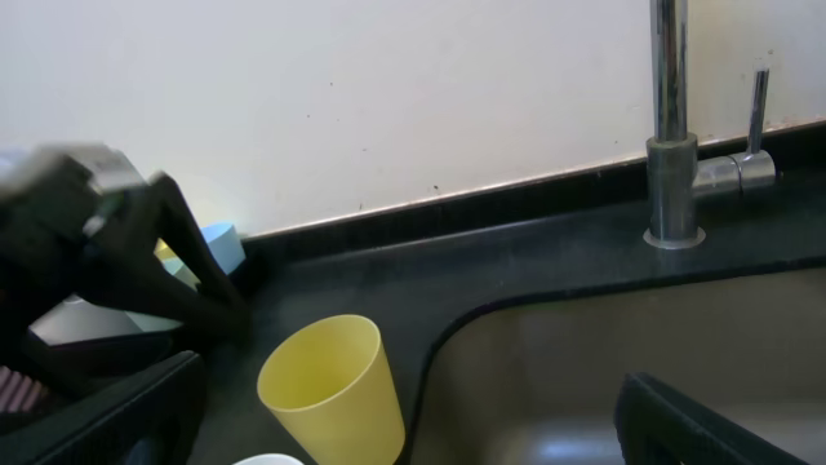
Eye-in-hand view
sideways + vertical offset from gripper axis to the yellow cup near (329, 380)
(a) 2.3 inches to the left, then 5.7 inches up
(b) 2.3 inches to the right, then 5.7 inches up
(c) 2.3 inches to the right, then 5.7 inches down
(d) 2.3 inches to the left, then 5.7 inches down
(d)
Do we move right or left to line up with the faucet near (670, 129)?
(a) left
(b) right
(b)
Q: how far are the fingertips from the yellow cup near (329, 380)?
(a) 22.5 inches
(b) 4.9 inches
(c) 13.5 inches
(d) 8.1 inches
(d)
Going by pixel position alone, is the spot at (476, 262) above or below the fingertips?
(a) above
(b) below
(a)
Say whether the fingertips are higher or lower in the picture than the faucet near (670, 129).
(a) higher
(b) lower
(b)
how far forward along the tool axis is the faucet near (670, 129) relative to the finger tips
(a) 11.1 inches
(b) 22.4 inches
(a)
